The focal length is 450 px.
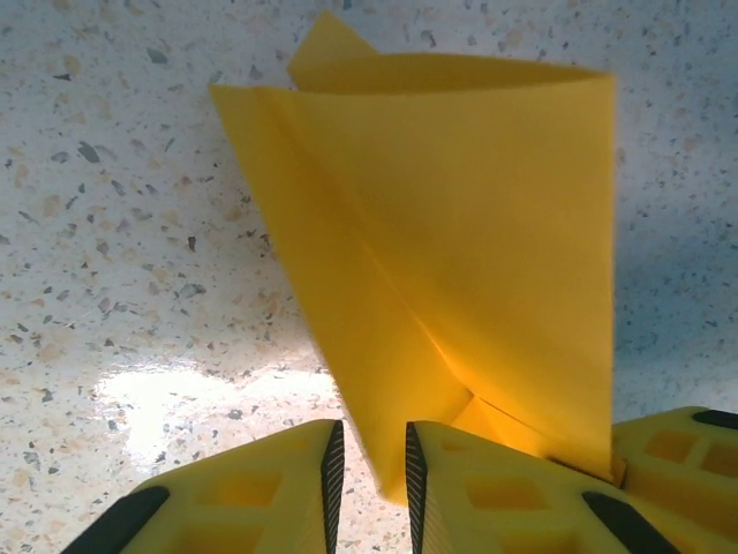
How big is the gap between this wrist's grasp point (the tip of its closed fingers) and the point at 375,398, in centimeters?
2.8

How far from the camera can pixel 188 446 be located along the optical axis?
12.3cm

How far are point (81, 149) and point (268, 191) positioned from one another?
0.042 metres

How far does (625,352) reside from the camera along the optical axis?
0.486ft

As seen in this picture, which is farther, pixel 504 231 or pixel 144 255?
pixel 144 255

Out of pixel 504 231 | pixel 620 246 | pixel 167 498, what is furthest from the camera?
pixel 620 246

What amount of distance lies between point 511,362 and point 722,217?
98mm

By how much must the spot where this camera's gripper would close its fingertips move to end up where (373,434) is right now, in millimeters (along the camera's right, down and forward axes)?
(0, 10, 33)

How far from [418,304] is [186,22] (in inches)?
3.29

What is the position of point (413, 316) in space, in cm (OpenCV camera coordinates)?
(1.1, 1.0, 11.6)

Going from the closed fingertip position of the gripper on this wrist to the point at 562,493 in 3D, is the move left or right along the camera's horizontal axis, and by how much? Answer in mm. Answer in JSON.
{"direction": "right", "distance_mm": 25}

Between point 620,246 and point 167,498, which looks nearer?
point 167,498

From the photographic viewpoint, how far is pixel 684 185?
137 mm

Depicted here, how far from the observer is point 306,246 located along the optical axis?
0.109 meters

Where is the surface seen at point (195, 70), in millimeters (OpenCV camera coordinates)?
(-39, -47, 101)

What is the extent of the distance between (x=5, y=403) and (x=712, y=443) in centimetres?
17.3

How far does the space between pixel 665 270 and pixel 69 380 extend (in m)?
0.176

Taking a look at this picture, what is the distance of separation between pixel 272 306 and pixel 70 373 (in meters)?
0.052

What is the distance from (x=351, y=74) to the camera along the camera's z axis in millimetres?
105

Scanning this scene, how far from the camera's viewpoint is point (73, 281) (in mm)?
106

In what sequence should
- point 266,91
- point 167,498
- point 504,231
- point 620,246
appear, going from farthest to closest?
1. point 620,246
2. point 266,91
3. point 504,231
4. point 167,498

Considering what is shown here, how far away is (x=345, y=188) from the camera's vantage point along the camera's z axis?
101 millimetres

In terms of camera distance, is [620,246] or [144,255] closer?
[144,255]

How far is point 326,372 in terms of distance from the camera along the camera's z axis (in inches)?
4.97

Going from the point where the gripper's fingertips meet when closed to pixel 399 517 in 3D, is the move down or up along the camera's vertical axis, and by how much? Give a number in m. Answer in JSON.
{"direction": "down", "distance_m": 0.044}

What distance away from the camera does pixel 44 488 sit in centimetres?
11.7

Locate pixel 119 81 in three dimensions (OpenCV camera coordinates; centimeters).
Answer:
(-5.5, -4.3, 9.9)
